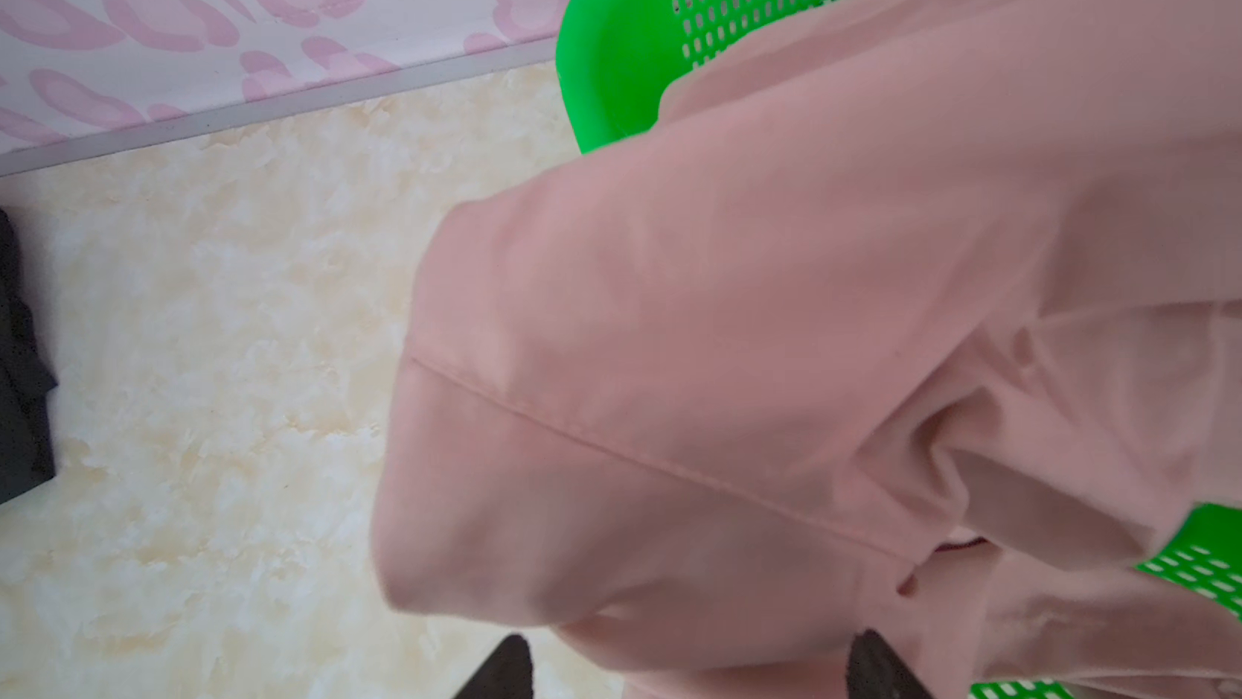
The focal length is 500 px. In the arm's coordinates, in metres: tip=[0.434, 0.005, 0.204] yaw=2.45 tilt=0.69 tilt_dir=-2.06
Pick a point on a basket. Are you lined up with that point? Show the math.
Basket: pixel (618, 45)
Where the gripper would land if lowered vertically: (738, 547)
Offset right in the picture ≈ -0.048 m
Offset up in the picture ≈ 0.232 m
Picture right, in the arm's axes = (cos(yaw), sin(yaw)) = (cos(2.45), sin(2.45)) = (-0.770, 0.638)
Picture up, in the arm's axes = (-sin(yaw), cos(yaw)) = (-0.638, -0.770)
Move = offset right · picture right + offset up · picture up = -0.048 · (-0.770, 0.638) + 0.232 · (-0.638, -0.770) = (-0.111, -0.209) m
Target = tip + move = (0.434, 0.005) + (-0.111, -0.209) = (0.323, -0.204) m
Length of the move = √((-0.111)² + (-0.209)²) = 0.237 m
Lined up (within 0.02 m)? 0.237 ≥ 0.02, so no
